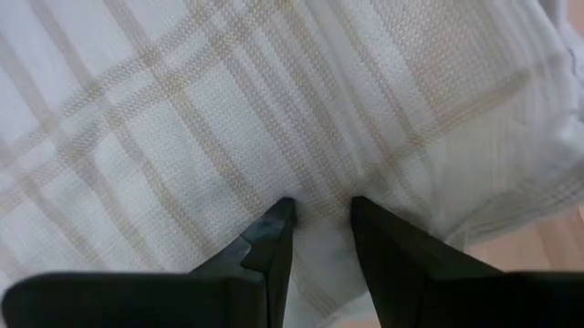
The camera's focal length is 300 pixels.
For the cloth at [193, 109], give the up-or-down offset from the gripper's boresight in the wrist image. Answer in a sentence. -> In the wrist view, the vertical jog that puts the tool tip in line with the cloth is 3.7 centimeters up.
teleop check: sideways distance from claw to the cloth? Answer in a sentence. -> For the fingers to line up with the cloth, the hand should shift 4.4 centimeters left.
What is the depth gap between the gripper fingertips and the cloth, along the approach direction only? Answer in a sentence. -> Along the gripper's pointing direction, the cloth lies ahead of the fingertips by 0.5 centimeters.
